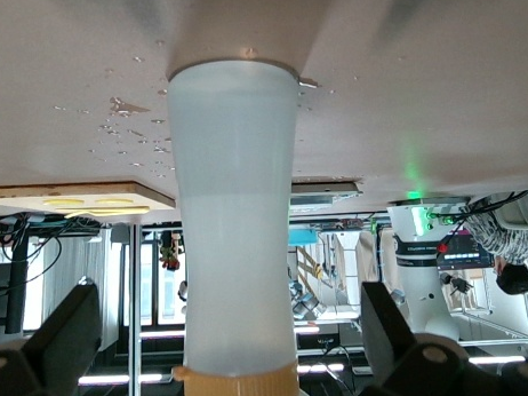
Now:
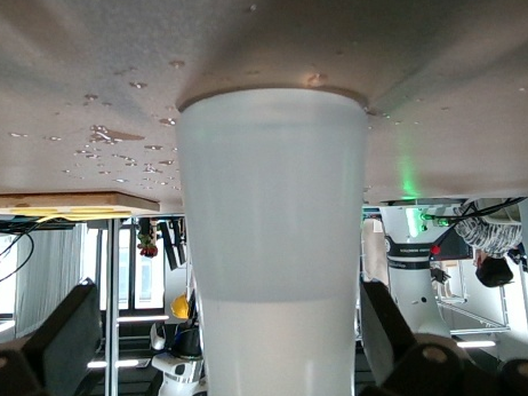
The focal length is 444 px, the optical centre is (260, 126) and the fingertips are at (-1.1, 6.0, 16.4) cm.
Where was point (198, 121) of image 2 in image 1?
[178, 95]
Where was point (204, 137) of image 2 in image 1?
[183, 111]
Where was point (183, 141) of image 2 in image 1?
[171, 115]
